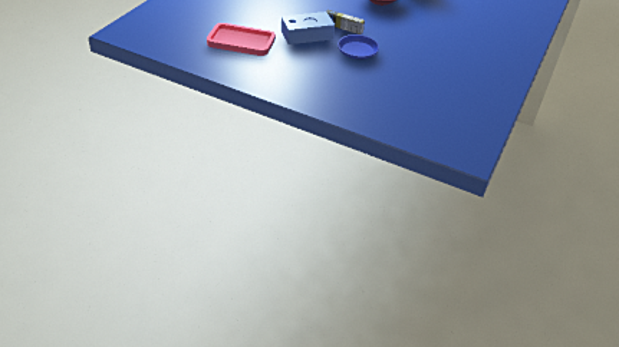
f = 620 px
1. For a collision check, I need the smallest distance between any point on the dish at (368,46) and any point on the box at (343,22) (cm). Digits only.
2
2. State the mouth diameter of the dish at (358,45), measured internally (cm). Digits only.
6
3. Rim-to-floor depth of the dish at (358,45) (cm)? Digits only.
1
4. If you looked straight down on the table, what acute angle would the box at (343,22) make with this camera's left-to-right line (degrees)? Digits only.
27
